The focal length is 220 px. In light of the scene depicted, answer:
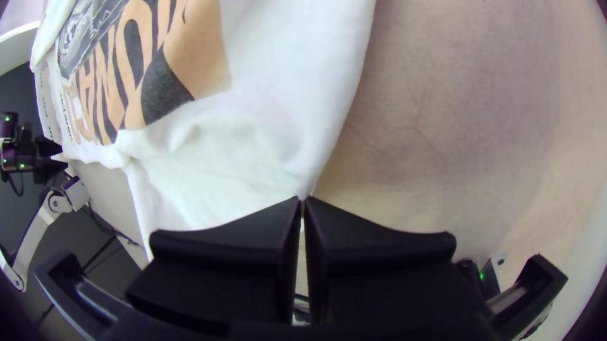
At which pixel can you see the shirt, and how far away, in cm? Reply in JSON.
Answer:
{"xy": [252, 152], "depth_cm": 11.8}

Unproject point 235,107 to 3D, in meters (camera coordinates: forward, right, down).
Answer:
(0.110, -0.036, -0.020)

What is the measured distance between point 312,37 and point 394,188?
0.09 m

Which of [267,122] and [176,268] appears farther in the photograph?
[267,122]

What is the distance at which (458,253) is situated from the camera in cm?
12.1

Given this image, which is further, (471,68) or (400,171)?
(400,171)

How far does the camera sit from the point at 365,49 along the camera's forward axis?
8.5 cm

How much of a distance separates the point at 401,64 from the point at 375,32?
0.02m

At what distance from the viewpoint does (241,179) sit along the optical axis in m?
0.13

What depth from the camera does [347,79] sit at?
0.298 ft

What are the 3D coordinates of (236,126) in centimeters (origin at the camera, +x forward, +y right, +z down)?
(11.3, -3.7, -1.0)

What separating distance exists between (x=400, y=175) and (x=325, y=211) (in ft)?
0.18

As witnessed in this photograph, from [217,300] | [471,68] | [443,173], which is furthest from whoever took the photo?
[443,173]

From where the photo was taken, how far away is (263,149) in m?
0.12

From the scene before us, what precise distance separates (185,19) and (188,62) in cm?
2.6

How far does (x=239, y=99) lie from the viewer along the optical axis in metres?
0.11

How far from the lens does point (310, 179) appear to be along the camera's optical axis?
0.11 meters

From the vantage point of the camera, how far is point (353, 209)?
4.91 inches
